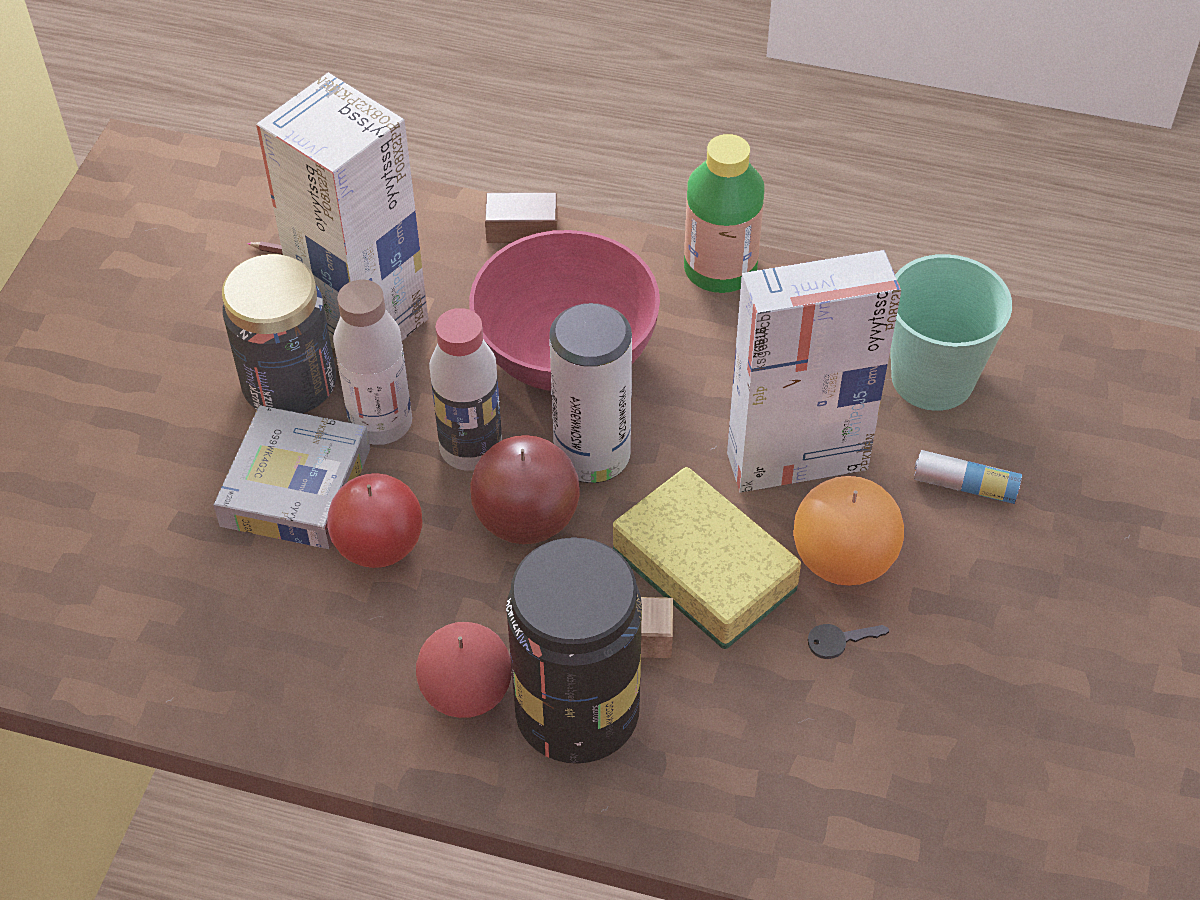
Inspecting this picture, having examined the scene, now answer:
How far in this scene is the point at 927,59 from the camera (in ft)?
8.780

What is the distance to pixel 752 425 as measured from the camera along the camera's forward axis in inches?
47.25

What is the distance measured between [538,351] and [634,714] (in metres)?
0.319

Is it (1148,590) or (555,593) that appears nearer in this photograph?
(555,593)

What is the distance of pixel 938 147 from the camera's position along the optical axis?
2.640m

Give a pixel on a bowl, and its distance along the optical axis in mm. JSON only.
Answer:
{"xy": [552, 286], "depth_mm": 1352}

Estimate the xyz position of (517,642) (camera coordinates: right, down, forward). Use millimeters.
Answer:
(-47, 110, 1047)

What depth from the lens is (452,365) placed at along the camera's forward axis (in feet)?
3.911

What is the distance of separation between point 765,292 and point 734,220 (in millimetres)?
201

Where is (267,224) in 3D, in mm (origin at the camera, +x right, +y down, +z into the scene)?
(-257, -174, 1416)

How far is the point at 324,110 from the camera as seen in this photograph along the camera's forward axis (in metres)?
1.203

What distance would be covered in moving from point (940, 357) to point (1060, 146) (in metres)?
1.511

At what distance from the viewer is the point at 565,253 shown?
52.85 inches

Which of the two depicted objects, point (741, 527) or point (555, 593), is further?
point (741, 527)

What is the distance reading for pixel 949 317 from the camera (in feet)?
4.301

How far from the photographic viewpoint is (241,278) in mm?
1241

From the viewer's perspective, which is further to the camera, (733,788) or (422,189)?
(422,189)

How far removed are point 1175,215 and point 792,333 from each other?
62.91 inches
